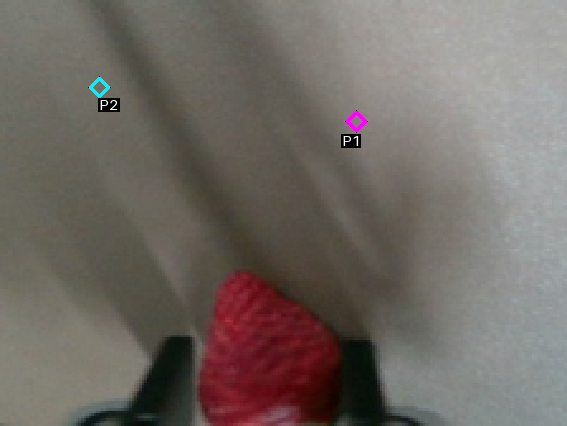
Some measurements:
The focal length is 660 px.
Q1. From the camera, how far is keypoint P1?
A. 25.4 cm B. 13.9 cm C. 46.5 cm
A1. B. 13.9 cm

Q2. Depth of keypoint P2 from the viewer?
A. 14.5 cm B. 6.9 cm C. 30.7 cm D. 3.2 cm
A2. A. 14.5 cm

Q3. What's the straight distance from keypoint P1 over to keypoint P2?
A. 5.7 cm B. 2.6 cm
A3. A. 5.7 cm

